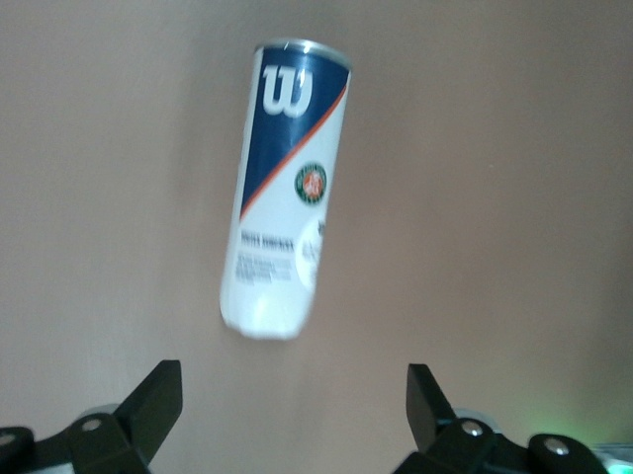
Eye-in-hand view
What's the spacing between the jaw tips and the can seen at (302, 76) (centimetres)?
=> 19.9 cm
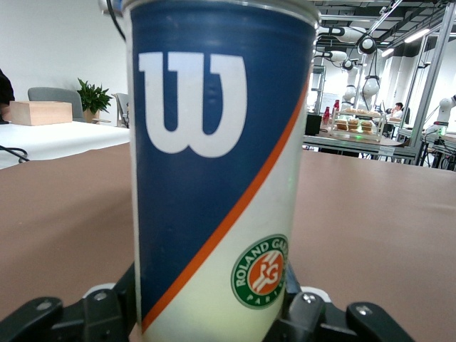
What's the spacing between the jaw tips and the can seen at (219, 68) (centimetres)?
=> 13.0 cm
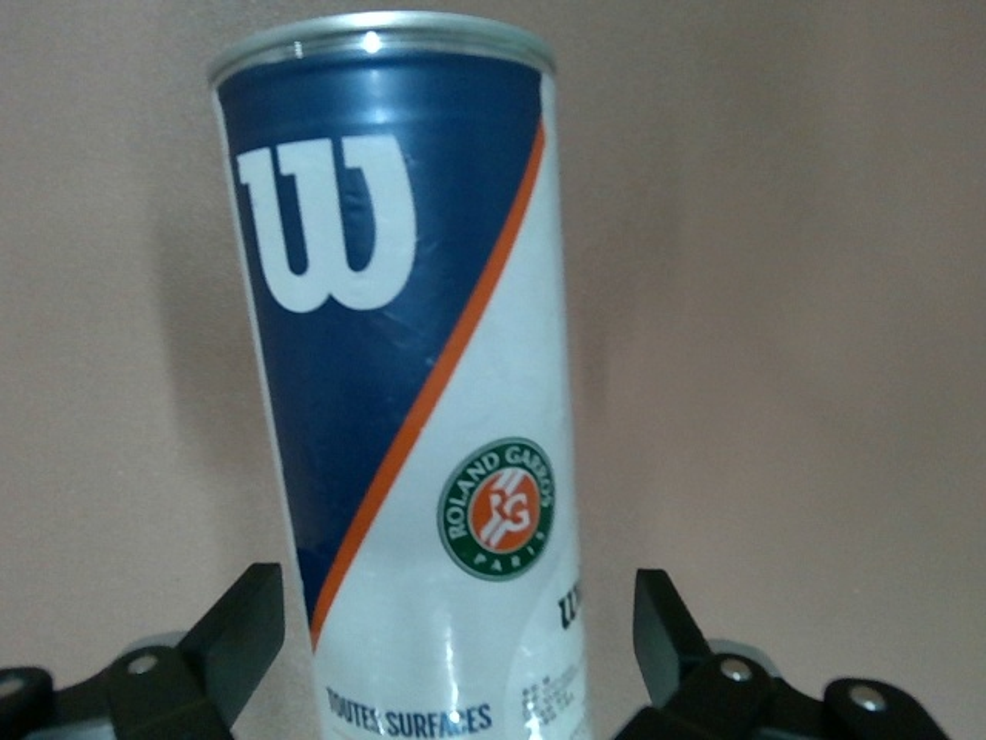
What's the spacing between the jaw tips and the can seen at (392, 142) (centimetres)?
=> 12.0 cm
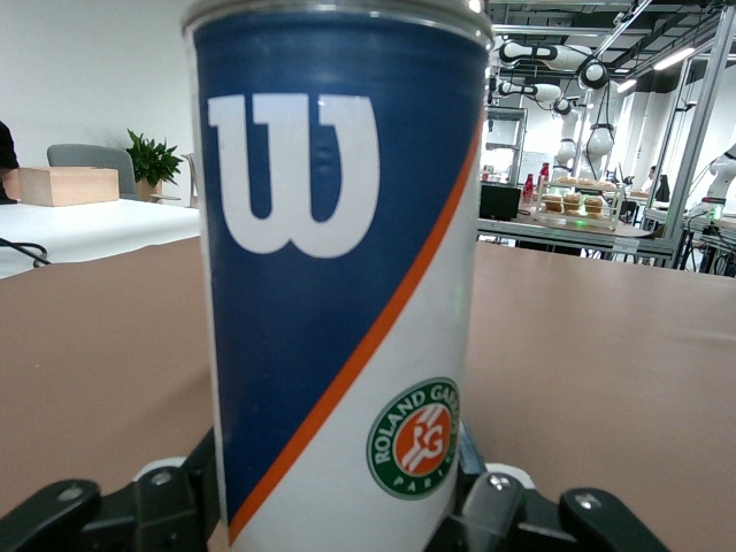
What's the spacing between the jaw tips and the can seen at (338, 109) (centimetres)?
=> 12.9 cm
